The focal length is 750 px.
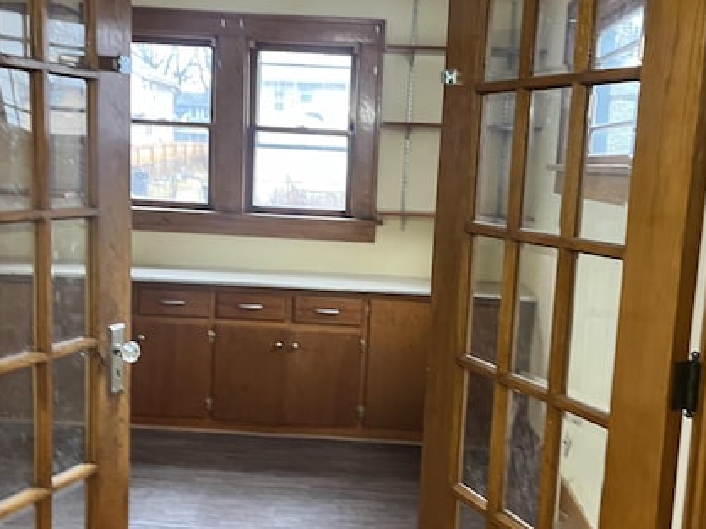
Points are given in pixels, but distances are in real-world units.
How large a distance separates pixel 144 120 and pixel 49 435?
280 centimetres

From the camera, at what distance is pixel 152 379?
3814 mm

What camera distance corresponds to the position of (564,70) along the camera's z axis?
1.53m

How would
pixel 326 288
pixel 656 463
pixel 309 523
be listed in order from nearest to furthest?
pixel 656 463 < pixel 309 523 < pixel 326 288

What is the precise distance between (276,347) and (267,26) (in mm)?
1750

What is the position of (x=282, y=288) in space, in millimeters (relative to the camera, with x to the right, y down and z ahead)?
(-354, 118, 3742)

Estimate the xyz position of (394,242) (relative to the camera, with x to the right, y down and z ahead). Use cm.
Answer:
(23, -13, 425)

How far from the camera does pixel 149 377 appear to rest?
381 cm

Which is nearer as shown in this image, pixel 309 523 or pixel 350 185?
pixel 309 523

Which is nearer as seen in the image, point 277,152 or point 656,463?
point 656,463

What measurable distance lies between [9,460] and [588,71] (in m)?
1.48

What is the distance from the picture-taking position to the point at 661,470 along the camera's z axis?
130cm

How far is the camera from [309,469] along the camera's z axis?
3.56 m

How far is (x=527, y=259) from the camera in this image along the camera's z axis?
5.35 ft

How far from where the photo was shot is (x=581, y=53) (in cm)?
147

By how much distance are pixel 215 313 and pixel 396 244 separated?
1.12 metres

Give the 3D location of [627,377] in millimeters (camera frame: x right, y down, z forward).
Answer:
(487, 201, 1341)

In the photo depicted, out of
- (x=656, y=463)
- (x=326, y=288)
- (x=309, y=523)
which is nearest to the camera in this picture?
(x=656, y=463)

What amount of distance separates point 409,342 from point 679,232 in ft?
8.48

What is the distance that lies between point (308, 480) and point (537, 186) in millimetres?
2241

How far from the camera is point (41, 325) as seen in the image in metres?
1.66

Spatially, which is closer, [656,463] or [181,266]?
[656,463]

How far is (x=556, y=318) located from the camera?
1.55 m
